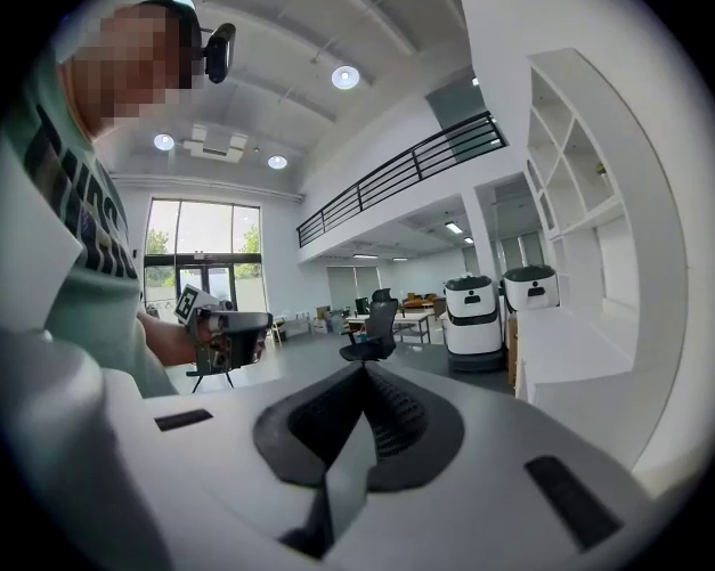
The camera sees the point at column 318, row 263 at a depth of 652.0 centimeters.
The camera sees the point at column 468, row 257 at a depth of 628.0 centimeters.
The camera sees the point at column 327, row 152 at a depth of 434.1 centimeters.
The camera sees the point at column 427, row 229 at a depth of 401.9 centimeters.
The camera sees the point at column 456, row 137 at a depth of 212.3 centimeters.
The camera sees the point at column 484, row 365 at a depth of 151.1 centimeters.
